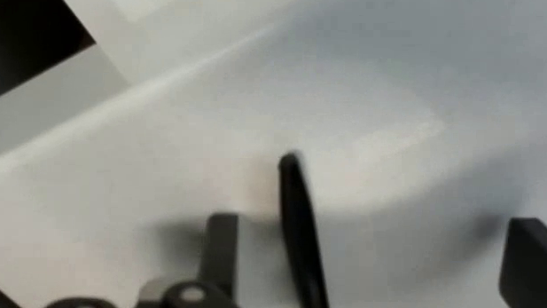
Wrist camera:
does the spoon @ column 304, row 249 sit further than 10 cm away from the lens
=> yes
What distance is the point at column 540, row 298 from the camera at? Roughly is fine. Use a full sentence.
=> Along the camera's viewing axis, the point at column 540, row 298 is 15 cm out.
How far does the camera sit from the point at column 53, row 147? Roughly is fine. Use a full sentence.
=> Measured from the camera, the point at column 53, row 147 is 15 cm away.
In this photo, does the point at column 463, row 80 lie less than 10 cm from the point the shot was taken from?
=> no
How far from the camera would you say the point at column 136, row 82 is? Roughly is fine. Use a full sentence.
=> By my estimate, the point at column 136, row 82 is 14 cm from the camera.
